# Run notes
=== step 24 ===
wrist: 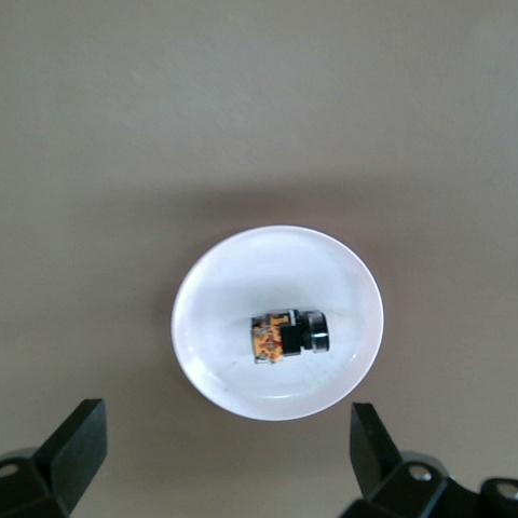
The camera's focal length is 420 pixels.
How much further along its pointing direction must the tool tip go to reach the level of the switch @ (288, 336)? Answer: The forward offset of the switch @ (288, 336) from the gripper's fingertips along the tool axis is 18.9 centimeters.
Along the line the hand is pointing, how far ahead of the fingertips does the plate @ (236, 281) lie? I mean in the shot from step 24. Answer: The approach depth from the fingertips to the plate @ (236, 281) is about 20.9 centimeters.
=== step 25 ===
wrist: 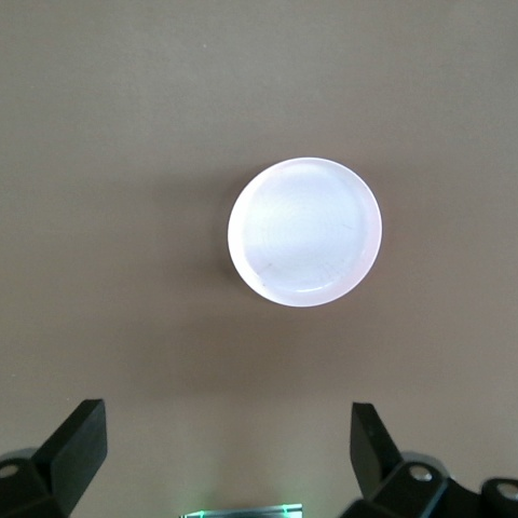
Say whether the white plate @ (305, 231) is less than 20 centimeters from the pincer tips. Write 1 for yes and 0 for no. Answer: 0
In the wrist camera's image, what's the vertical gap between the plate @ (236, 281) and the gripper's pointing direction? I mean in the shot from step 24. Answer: In the gripper frame, the vertical correction needed to align with the plate @ (236, 281) is 1.8 centimeters up.
